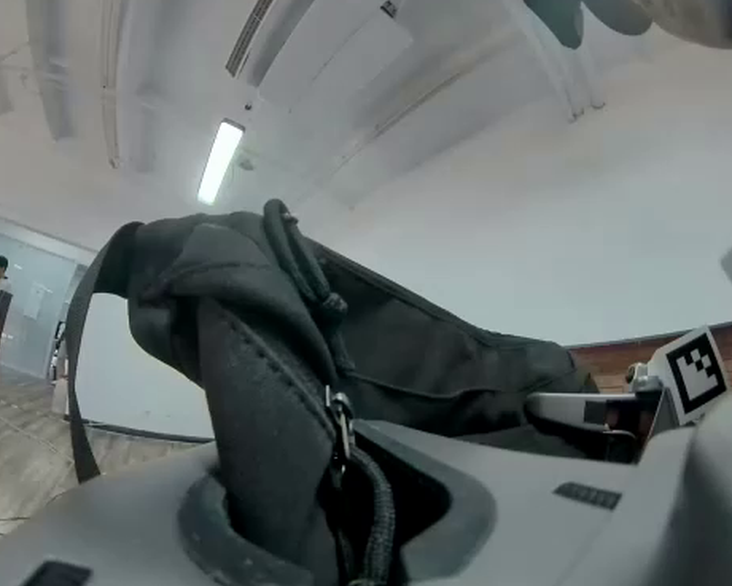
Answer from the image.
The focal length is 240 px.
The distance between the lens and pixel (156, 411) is 2.10 m.
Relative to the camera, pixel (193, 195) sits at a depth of 2.67 m.
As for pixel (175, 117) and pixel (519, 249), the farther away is pixel (175, 117).
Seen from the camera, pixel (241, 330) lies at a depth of 0.09 m.
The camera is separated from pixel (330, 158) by 2.23 m.
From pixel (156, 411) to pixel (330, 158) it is 3.63 m.
